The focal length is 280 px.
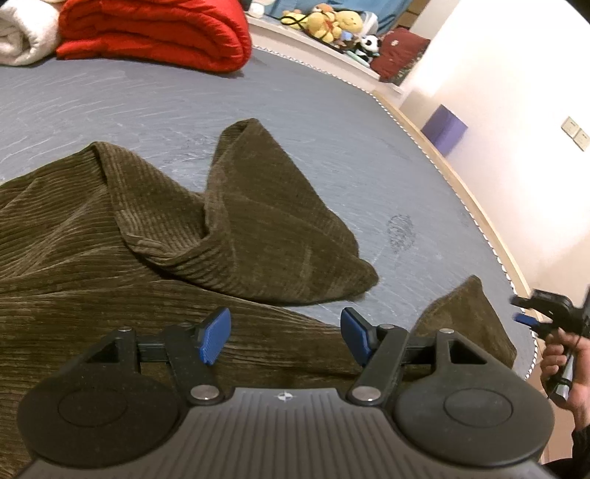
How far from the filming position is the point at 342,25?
45.66 inches

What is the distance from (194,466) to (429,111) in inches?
73.17

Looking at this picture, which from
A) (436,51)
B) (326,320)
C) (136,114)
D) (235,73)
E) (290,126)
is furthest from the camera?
(436,51)

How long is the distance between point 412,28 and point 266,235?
188.9cm

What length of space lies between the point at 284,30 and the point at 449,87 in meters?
1.08

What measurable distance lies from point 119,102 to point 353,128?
717 millimetres

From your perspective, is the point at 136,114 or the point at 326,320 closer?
the point at 326,320

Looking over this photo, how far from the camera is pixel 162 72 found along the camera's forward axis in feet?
1.91

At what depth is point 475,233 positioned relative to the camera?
0.79m

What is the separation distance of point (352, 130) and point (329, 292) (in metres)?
0.69

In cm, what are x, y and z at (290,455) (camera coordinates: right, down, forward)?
(0.1, 4.1, 4.2)

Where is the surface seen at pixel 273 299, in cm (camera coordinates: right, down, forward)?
(-1.3, 5.3, 27.3)

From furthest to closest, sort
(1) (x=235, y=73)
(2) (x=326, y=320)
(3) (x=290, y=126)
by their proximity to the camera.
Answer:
(1) (x=235, y=73) > (3) (x=290, y=126) > (2) (x=326, y=320)

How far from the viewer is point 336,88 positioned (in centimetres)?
112.4

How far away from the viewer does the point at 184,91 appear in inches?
21.70

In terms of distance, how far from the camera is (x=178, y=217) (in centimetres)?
29.1

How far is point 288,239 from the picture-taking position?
294 millimetres

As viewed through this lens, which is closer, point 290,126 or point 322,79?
point 290,126

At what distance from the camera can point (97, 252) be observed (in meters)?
0.21

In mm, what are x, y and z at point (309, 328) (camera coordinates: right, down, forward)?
(23, 78, 253)

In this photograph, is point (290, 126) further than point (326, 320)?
Yes

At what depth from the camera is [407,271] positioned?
1.571 feet

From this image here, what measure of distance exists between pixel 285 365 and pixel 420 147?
122.4 cm
